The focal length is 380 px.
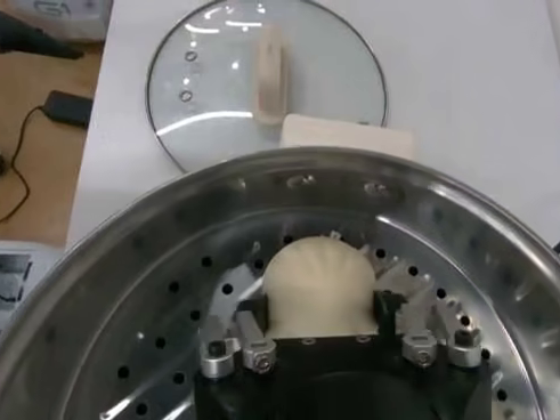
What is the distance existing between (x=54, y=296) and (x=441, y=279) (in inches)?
8.15

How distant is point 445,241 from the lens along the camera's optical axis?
0.21 metres

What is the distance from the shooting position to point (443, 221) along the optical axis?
19.7 centimetres

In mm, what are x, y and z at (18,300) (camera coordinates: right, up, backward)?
(-588, -205, -874)

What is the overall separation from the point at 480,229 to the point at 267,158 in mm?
113

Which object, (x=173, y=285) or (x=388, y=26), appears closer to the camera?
(x=173, y=285)

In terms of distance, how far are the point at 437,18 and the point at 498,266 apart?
414 millimetres

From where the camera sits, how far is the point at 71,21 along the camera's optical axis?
4.338ft

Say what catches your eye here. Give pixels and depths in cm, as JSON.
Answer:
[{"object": "baozi", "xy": [317, 284], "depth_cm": 21.4}, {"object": "perforated tray", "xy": [164, 332], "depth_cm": 23.8}]

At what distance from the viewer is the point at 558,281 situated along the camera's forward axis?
0.17 metres

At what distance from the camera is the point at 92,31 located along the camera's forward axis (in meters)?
1.35

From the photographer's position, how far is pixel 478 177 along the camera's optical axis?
0.42m

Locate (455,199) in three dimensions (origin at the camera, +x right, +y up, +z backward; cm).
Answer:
(8.7, 0.5, -18.0)

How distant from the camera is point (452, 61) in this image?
0.46 meters

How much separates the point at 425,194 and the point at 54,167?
129.4 cm

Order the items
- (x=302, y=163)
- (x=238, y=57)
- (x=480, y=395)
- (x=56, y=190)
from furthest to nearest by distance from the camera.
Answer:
(x=56, y=190), (x=238, y=57), (x=302, y=163), (x=480, y=395)

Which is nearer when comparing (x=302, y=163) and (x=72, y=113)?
(x=302, y=163)

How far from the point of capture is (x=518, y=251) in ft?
0.58
